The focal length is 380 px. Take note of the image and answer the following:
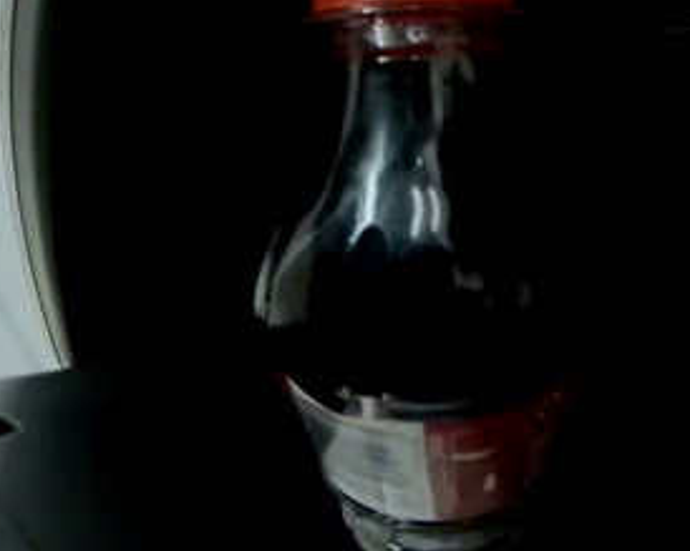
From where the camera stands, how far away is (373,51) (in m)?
0.054

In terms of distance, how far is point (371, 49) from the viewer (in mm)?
54

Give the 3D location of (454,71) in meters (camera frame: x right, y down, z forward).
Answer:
(0.017, -0.033, 0.054)

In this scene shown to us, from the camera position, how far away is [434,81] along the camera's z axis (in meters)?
0.054

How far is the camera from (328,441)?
0.272ft

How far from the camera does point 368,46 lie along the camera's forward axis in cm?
5.4

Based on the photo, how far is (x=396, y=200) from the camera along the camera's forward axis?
0.060 m

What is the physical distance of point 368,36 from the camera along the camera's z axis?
0.052m

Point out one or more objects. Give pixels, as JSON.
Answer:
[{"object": "bottle", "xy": [409, 315]}]

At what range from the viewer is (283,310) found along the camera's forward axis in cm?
7.8

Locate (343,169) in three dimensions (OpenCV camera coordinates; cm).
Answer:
(-0.1, -1.8, 6.5)
